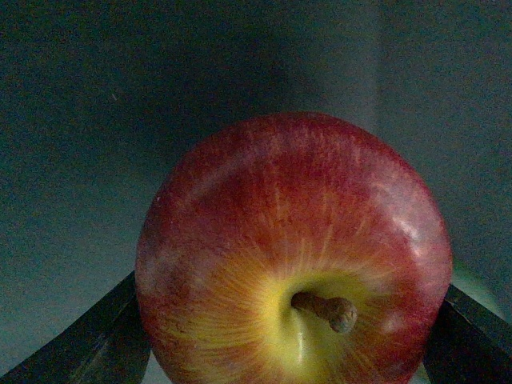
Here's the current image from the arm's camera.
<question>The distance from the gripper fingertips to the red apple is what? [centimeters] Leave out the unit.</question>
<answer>3.8</answer>
